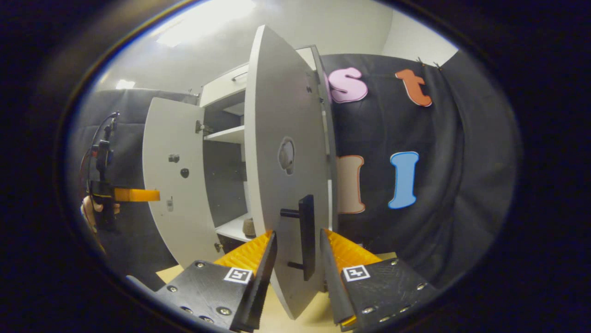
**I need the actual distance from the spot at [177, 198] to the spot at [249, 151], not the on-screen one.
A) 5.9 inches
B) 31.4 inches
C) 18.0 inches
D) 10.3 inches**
C

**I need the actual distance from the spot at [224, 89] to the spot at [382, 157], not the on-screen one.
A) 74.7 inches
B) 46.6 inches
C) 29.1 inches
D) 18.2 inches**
C

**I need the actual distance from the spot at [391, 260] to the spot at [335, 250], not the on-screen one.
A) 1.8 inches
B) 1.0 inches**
A

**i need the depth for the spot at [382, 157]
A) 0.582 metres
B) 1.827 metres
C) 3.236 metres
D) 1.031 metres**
A

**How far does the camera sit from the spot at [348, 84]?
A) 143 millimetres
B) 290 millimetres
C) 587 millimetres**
C

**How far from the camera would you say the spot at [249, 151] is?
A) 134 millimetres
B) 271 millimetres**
A

